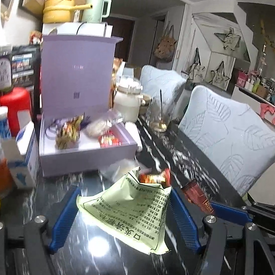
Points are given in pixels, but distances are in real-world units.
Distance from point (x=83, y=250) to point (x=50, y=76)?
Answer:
Approximately 43.7 centimetres.
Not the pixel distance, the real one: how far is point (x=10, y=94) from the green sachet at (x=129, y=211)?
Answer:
Approximately 34.9 centimetres.
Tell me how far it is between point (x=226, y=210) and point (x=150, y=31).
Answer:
Approximately 366.6 centimetres.
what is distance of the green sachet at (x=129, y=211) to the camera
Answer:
Approximately 9.5 centimetres.
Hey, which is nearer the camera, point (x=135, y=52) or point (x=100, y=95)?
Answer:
Point (x=100, y=95).
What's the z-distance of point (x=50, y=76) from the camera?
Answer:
Approximately 37.0 centimetres.
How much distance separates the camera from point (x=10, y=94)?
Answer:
Approximately 24.7 centimetres.
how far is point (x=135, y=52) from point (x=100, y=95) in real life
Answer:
Approximately 358.0 centimetres.
